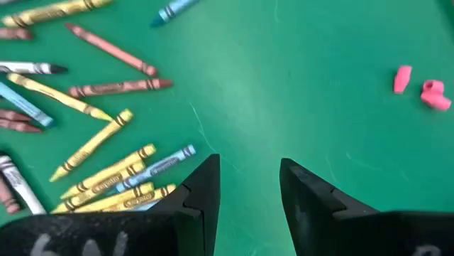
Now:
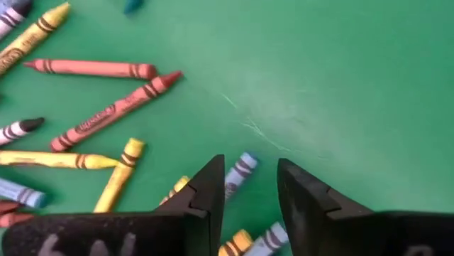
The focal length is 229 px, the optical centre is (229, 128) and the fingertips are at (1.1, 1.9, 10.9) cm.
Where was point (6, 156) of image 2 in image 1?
[32, 84]
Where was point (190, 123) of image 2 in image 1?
[166, 114]
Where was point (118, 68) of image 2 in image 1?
[133, 61]
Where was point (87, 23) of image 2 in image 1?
[120, 17]
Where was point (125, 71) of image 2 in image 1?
[137, 65]
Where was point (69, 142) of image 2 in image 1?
[83, 94]
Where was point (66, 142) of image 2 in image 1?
[81, 93]
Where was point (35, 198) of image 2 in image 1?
[46, 120]
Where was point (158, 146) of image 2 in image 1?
[142, 119]
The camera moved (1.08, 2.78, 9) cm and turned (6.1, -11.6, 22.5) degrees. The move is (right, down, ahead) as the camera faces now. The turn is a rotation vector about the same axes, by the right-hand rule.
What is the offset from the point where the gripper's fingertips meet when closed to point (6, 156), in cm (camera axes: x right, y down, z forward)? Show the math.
In image 1: (32, 84)
Lens distortion: small
Without the rotation = (32, 84) rotated by (-6.1, 11.6, -22.5) degrees = (103, 172)
Parallax in x = 103 - 6 = 97 px
Pixels from centre = 103 - 229 = -126 px
Depth = (focal length * move right - pixels from centre * move ahead) / parallax = (229 * 1.08 - (-126) * 9) / 97 = (247.32 - (-1134)) / 97 = 1381.32 / 97 = 14.2 cm
Right of the camera ≈ -14.1 cm
Down from the camera ≈ 1.7 cm
From the fingertips = (right, down, depth) - fingertips = (-14.1, 1.7, 14.2) - (1.1, 1.9, 10.9) = (-15.2, -0.2, 3.3) cm
Between the fingers? no
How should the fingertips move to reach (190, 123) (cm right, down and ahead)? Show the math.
In image 1: (166, 114)
Lens distortion: small
Without the rotation = (166, 114) rotated by (-6.1, 11.6, -22.5) degrees = (217, 154)
Parallax in y = 154 - 123 = 31 px
Pixels from centre = 154 - 128 = 26 px
Depth = (focal length * move down - pixels from centre * move ahead) / parallax = (229 * 2.78 - 26 * 9) / 31 = (636.62 - 234) / 31 = 402.62 / 31 = 13.0 cm
Right of the camera = (x - centre x) * depth / focal length = (190 - 229) * 13.0 / 229 = -2.2 cm
Down from the camera = (y - centre y) * depth / focal length = (123 - 128) * 13.0 / 229 = -0.3 cm
From the fingertips = (right, down, depth) - fingertips = (-2.2, -0.3, 13.0) - (1.1, 1.9, 10.9) = (-3.3, -2.2, 2.1) cm
Between the fingers? no
